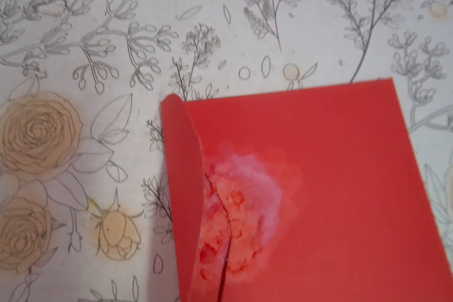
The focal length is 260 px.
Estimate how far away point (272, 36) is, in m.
0.135
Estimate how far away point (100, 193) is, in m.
0.113
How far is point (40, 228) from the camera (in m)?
0.109
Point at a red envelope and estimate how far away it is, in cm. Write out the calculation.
Location: (338, 240)
Endpoints: (176, 249), (429, 203)
Apparent size = sqrt((429 - 176)^2 + (249 - 203)^2) = 257 px
Physical size ≈ 11.1 cm
Depth = focal length * physical size / apparent size = 260 * 11.1 / 257 = 11.2 cm
